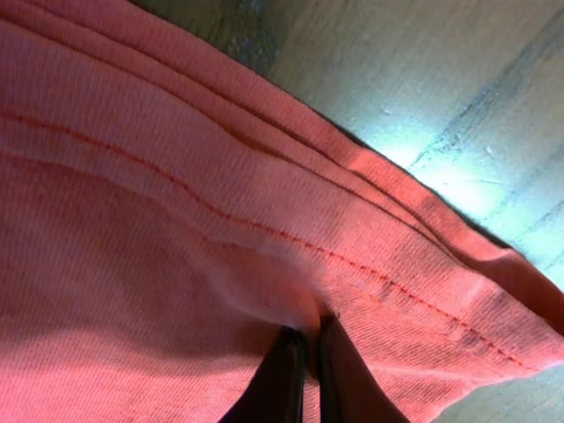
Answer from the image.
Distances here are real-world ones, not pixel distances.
Could you work out the distance between the spot at <317, 135> and the spot at <311, 25>? Best guess: 0.7 inches.
please estimate depth for the spot at <330, 85> Its depth is about 2.6 inches.
Can you tell me which is farther away, the spot at <232, 183> or the spot at <226, 360>? Probably the spot at <226, 360>.
Tell me how far into the scene the spot at <215, 316> sits, measured from the camera. The camera is 3.5 inches from the spot at <215, 316>.
depth of the spot at <311, 25> The depth is 2.4 inches.
distance camera the spot at <355, 276> 3.3 inches from the camera.
what is distance of the spot at <317, 135> to the camera The camera is 2.8 inches from the spot at <317, 135>.
